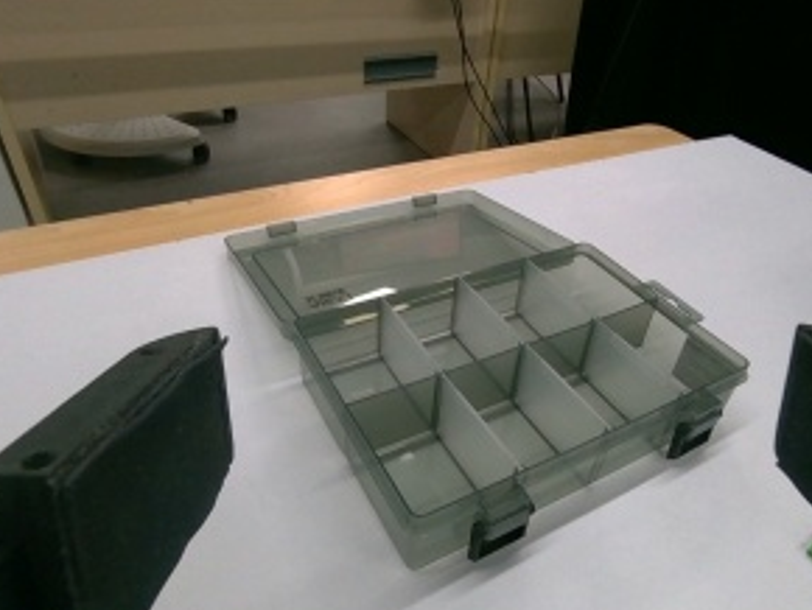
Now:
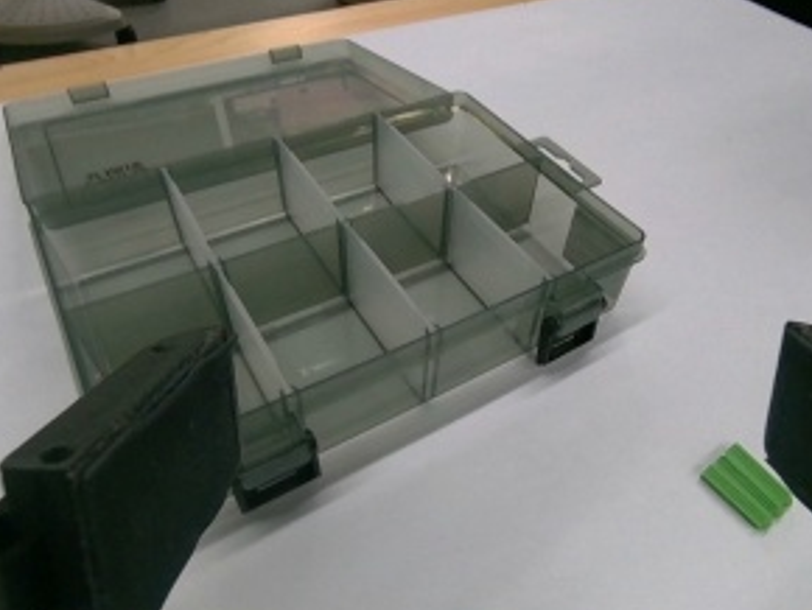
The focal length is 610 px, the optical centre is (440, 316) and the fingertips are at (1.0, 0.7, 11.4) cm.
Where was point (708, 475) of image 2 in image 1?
out of view
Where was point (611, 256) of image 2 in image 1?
[724, 378]
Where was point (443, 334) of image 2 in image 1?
[616, 432]
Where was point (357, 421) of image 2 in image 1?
[549, 495]
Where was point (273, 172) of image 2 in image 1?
[449, 299]
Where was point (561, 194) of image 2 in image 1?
[674, 327]
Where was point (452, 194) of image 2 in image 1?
[596, 324]
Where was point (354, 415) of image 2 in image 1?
[540, 492]
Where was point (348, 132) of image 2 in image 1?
[505, 272]
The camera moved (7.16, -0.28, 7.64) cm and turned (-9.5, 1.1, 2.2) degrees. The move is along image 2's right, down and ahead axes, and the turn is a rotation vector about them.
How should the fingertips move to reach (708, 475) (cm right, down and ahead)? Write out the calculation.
Match in image 1: out of view, so can't triangulate
Depth ≈ 20.9 cm
Right of the camera = (x - centre x) * depth / focal length = (708 - 440) * 20.9 / 610 = 9.2 cm
Down from the camera = (y - centre y) * depth / focal length = (475 - 316) * 20.9 / 610 = 5.4 cm
Offset = (right, down, depth) - fingertips = (9.2, 5.4, 20.9) - (1.0, 0.7, 11.4) = (8.2, 4.7, 9.5) cm
Would closing now pinch that exact spot? no
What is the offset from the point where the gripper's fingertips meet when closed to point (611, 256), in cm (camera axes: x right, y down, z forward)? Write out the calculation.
Match in image 1: (724, 378)
Lens distortion: small
Without the rotation = (724, 378) rotated by (9.5, -1.1, -2.2) degrees = (710, 266)
Shift in x = 710 - 611 = 99 px
Pixels from centre = 710 - 440 = 270 px
Depth = (focal length * move right - pixels from centre * move ahead) / shift = (610 * 7.16 - 270 * 7.64) / 99 = (4367.6 - 2062.8) / 99 = 2304.8 / 99 = 23.3 cm
Right of the camera = (x - centre x) * depth / focal length = (611 - 440) * 23.3 / 610 = 6.5 cm
Down from the camera = (y - centre y) * depth / focal length = (256 - 316) * 23.3 / 610 = -2.3 cm
Offset = (right, down, depth) - fingertips = (6.5, -2.3, 23.3) - (1.0, 0.7, 11.4) = (5.5, -3.0, 11.9) cm
Would closing now pinch that exact spot? no
